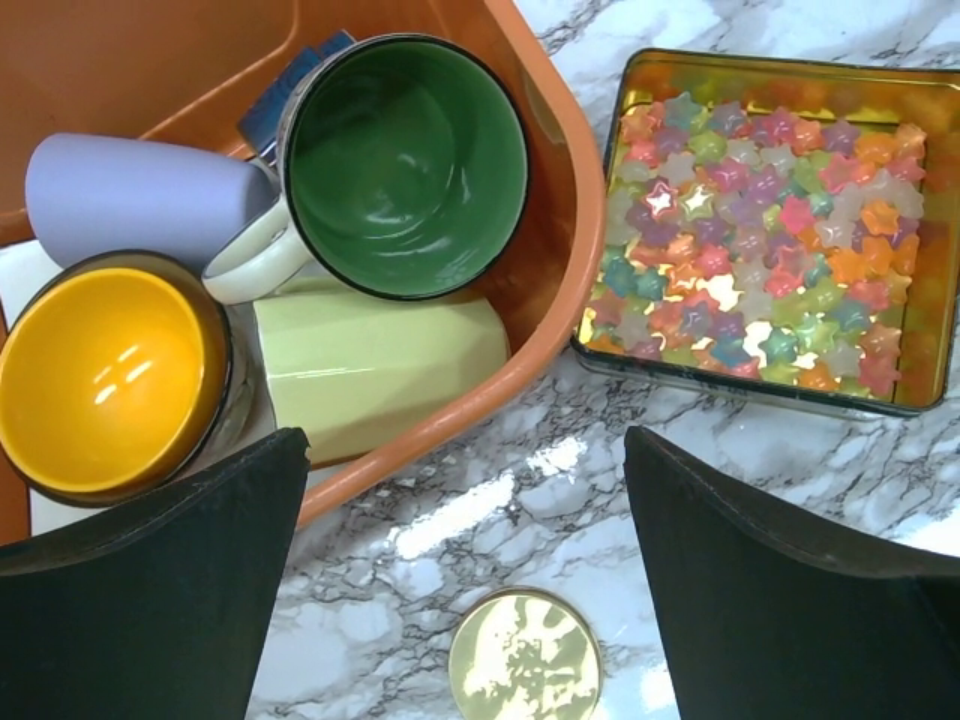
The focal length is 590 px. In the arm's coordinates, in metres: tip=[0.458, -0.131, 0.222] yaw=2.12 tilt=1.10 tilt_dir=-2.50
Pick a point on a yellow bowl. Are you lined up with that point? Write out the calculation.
Yellow bowl: at (111, 381)
Spot straight below the gripper: (538, 470)
Error right in the picture ≈ -0.216 m
Error up in the picture ≈ 0.045 m
Picture right, in the arm's axes = (cos(yaw), sin(yaw)) = (cos(2.12), sin(2.12)) = (-0.522, 0.853)
Picture up, in the arm's axes = (-sin(yaw), cos(yaw)) = (-0.853, -0.522)
Move = error right · picture right + error up · picture up = -0.216 · (-0.522, 0.853) + 0.045 · (-0.853, -0.522) = (0.074, -0.208) m
New position = tip + move = (0.458, -0.131) + (0.074, -0.208) = (0.532, -0.339) m
Distance to move = √(0.074² + (-0.208)²) = 0.221 m
Lined up (within 0.02 m)? 0.221 ≥ 0.02, so no
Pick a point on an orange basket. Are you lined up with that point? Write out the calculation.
Orange basket: at (171, 71)
Spot straight below the gripper: (538, 470)
Error right in the picture ≈ -0.192 m
Error up in the picture ≈ 0.221 m
Picture right, in the arm's axes = (cos(yaw), sin(yaw)) = (cos(2.12), sin(2.12)) = (-0.522, 0.853)
Picture up, in the arm's axes = (-sin(yaw), cos(yaw)) = (-0.853, -0.522)
Move = error right · picture right + error up · picture up = -0.192 · (-0.522, 0.853) + 0.221 · (-0.853, -0.522) = (-0.088, -0.279) m
New position = tip + move = (0.458, -0.131) + (-0.088, -0.279) = (0.370, -0.410) m
Distance to move = √((-0.088)² + (-0.279)²) = 0.293 m
Lined up (within 0.02 m)? 0.293 ≥ 0.02, so no
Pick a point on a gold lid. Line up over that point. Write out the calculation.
Gold lid: at (525, 656)
Spot straight below the gripper: (538, 470)
Error right in the picture ≈ -0.009 m
Error up in the picture ≈ -0.100 m
Picture right, in the arm's axes = (cos(yaw), sin(yaw)) = (cos(2.12), sin(2.12)) = (-0.522, 0.853)
Picture up, in the arm's axes = (-sin(yaw), cos(yaw)) = (-0.853, -0.522)
Move = error right · picture right + error up · picture up = -0.009 · (-0.522, 0.853) + (-0.100) · (-0.853, -0.522) = (0.090, 0.045) m
New position = tip + move = (0.458, -0.131) + (0.090, 0.045) = (0.548, -0.086) m
Distance to move = √(0.090² + 0.045²) = 0.101 m
Lined up before moving (within 0.02 m)? 0.101 ≥ 0.02, so no
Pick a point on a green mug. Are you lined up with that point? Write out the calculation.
Green mug: at (405, 164)
Spot straight below the gripper: (538, 470)
Error right in the picture ≈ -0.064 m
Error up in the picture ≈ 0.167 m
Picture right, in the arm's axes = (cos(yaw), sin(yaw)) = (cos(2.12), sin(2.12)) = (-0.522, 0.853)
Picture up, in the arm's axes = (-sin(yaw), cos(yaw)) = (-0.853, -0.522)
Move = error right · picture right + error up · picture up = -0.064 · (-0.522, 0.853) + 0.167 · (-0.853, -0.522) = (-0.109, -0.142) m
New position = tip + move = (0.458, -0.131) + (-0.109, -0.142) = (0.349, -0.273) m
Distance to move = √((-0.109)² + (-0.142)²) = 0.179 m
Lined up (within 0.02 m)? 0.179 ≥ 0.02, so no
